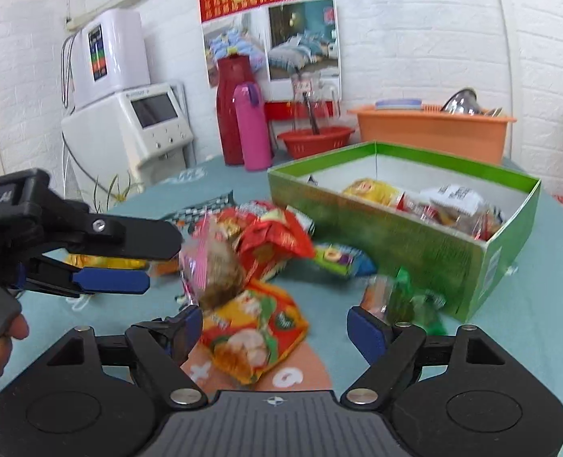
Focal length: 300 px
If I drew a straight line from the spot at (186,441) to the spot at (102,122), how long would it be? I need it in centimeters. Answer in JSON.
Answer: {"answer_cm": 86.4}
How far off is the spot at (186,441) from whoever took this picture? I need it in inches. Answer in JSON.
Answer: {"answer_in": 1.6}
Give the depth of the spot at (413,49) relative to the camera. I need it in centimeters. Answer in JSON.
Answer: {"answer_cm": 53.7}
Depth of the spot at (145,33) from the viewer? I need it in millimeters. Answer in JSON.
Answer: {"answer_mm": 731}
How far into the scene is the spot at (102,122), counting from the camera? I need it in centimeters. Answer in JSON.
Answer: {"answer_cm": 68.3}
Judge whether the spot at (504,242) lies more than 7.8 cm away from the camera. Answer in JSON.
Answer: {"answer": true}
